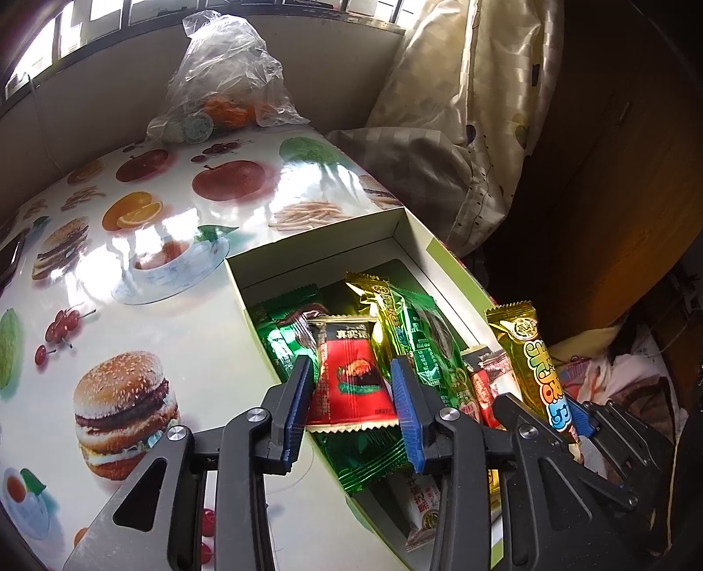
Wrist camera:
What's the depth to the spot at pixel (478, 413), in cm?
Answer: It's 14.1cm away.
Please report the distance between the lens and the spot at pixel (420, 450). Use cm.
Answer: That's 6.9cm.
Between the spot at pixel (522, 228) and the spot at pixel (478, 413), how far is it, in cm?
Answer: It comes to 77.1cm.
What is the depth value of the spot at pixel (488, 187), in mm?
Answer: That's 469mm.
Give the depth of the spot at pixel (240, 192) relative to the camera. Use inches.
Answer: Around 9.7in.
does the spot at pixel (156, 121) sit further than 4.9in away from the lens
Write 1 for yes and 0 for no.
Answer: 1
